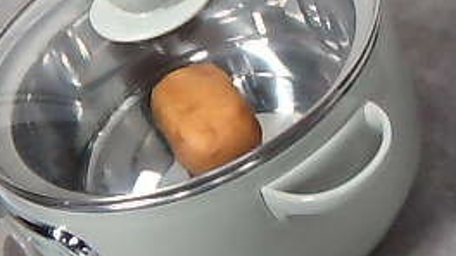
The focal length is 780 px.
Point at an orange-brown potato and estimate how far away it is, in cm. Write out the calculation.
Pixel: (206, 121)
Opposite edges: (165, 136), (239, 94)
Size in the image = √((239 − 165)² + (136 − 94)²) = 85 px
Actual size ≈ 5.0 cm
Distance = focal length × actual size ÷ size in the image = 780 × 5.0 ÷ 85 = 45.9 cm
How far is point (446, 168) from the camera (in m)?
0.507
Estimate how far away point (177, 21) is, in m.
0.404
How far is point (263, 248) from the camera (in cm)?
39.1
